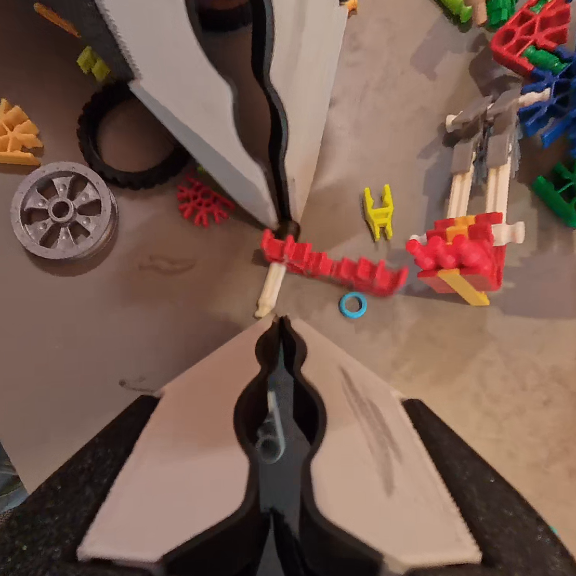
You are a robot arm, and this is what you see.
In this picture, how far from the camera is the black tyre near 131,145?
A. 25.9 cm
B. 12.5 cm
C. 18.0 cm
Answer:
C. 18.0 cm
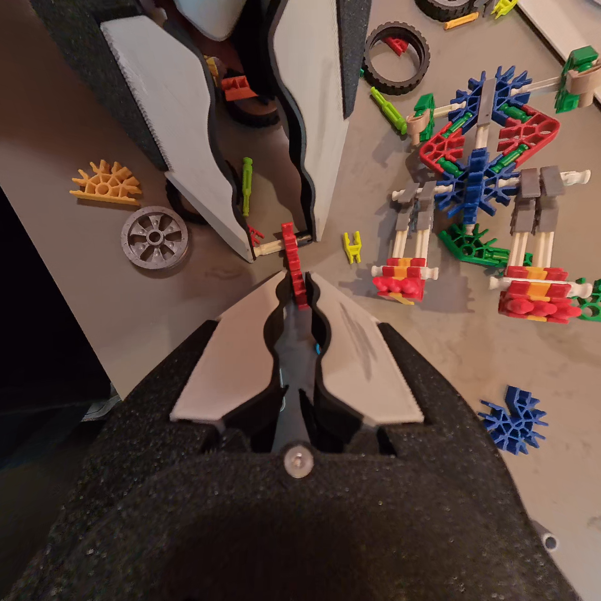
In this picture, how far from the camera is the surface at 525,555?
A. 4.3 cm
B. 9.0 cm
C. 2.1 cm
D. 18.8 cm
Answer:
A. 4.3 cm
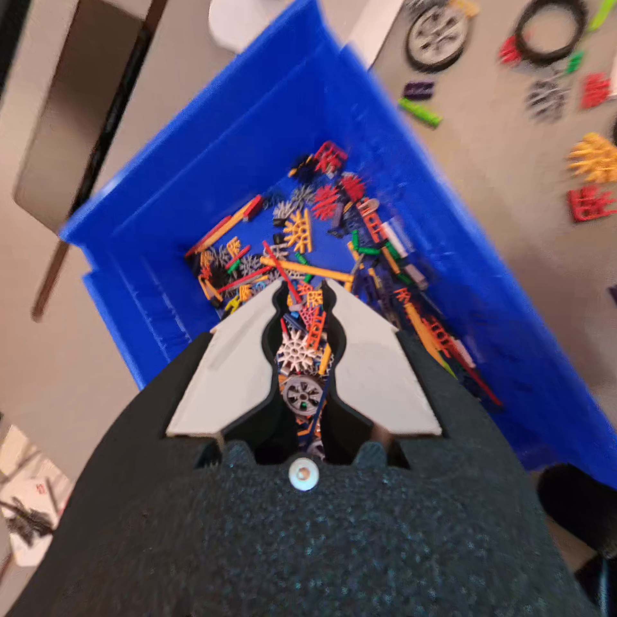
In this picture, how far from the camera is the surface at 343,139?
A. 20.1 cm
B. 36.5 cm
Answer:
A. 20.1 cm
